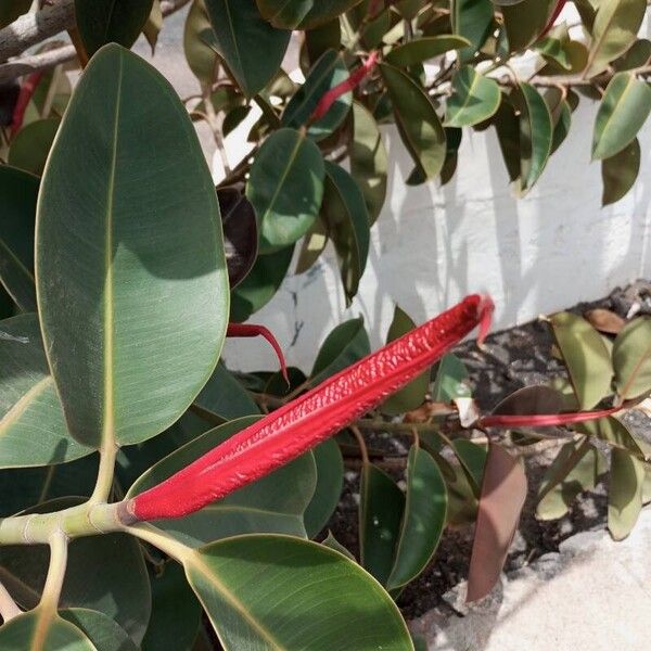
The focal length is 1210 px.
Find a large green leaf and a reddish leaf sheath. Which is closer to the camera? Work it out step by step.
Large green leaf: pixel (127, 254), depth ≈ 58.8 cm
Reddish leaf sheath: pixel (308, 418), depth ≈ 41.5 cm
Compare the depths: 41.5 < 58.8
Closer: reddish leaf sheath
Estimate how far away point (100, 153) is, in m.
0.577
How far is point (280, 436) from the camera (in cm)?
42.3
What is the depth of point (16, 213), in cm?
69.3
